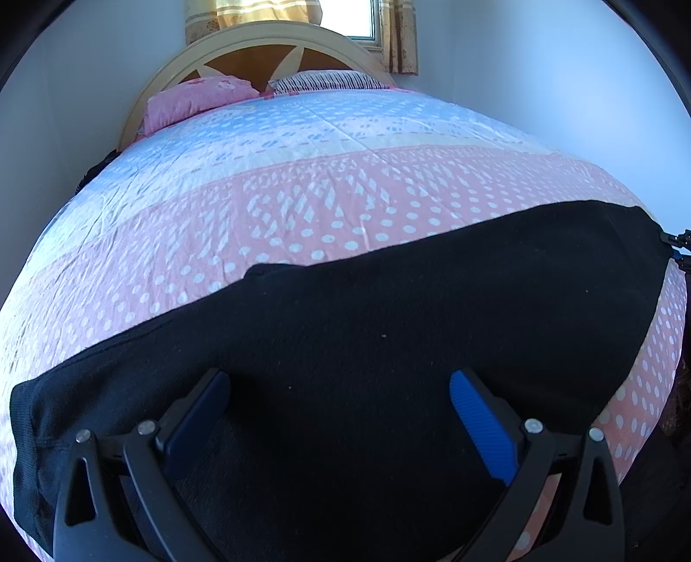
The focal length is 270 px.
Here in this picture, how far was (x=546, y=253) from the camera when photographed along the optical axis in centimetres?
15.6

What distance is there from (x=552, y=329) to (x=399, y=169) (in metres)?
0.230

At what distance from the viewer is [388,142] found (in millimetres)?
338

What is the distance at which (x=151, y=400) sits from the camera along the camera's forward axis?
97 mm

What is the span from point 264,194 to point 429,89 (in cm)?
212.8

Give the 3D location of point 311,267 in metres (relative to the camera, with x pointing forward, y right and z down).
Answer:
(0.149, -0.015, -0.017)

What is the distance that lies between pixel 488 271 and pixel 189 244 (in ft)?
0.735

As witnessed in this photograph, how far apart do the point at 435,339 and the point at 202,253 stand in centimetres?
17.1

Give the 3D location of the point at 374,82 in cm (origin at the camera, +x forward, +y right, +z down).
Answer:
(113.0, 20.7, -121.8)

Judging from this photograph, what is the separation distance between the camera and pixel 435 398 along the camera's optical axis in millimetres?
100

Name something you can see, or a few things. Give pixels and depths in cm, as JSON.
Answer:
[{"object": "pants", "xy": [389, 329], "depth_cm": 12.2}, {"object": "bed", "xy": [302, 182], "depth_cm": 24.9}]

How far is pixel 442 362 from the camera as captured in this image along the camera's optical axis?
11.0 centimetres

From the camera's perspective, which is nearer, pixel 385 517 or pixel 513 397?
pixel 385 517

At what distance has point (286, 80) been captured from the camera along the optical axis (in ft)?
3.547

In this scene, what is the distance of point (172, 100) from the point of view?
81.0cm

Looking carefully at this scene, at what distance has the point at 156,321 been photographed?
0.133 metres

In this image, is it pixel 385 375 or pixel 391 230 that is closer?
pixel 385 375

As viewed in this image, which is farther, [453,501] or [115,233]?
[115,233]
